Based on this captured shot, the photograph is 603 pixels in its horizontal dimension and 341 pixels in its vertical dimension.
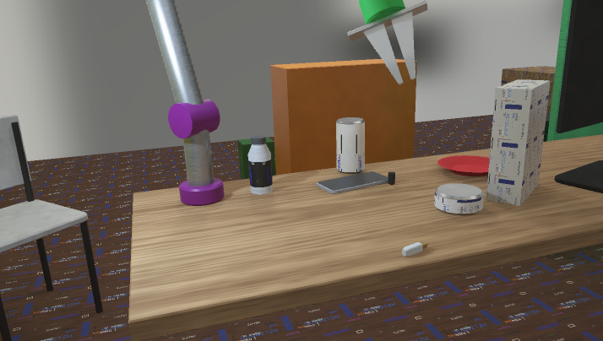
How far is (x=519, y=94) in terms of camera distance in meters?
0.837

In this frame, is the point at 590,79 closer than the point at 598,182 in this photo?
Yes

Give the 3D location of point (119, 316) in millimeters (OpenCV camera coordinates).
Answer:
(-791, 633, 2090)

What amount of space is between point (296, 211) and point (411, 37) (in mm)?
383

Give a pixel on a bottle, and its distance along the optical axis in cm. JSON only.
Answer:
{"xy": [260, 166], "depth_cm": 98.4}

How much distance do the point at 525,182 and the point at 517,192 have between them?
32mm

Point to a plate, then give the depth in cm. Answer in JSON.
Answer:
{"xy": [466, 165], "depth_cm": 114.2}

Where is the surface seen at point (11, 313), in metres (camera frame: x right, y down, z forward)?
(-1.290, 0.636, 2.143)

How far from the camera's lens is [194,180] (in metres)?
0.948

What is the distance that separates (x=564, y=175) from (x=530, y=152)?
7.31 inches

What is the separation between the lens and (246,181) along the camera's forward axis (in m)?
1.089

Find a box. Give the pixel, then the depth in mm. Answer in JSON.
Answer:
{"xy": [517, 140], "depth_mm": 857}

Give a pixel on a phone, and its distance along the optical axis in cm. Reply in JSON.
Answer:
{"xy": [352, 182], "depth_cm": 102.7}

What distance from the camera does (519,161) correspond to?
863mm

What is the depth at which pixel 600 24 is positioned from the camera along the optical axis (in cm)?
82.1

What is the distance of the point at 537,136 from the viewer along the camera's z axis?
0.918 m

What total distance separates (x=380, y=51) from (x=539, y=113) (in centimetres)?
40.4

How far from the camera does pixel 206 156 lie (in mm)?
943

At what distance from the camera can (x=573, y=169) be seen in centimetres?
105.7
